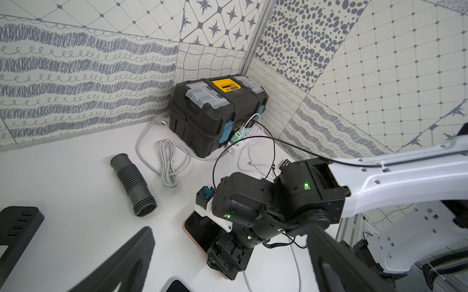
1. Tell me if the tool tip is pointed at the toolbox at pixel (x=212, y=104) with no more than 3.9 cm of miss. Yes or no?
no
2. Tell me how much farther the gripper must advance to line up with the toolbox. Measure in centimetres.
42.3 cm
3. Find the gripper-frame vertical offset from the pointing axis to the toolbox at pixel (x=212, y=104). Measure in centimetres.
down 4.0 cm
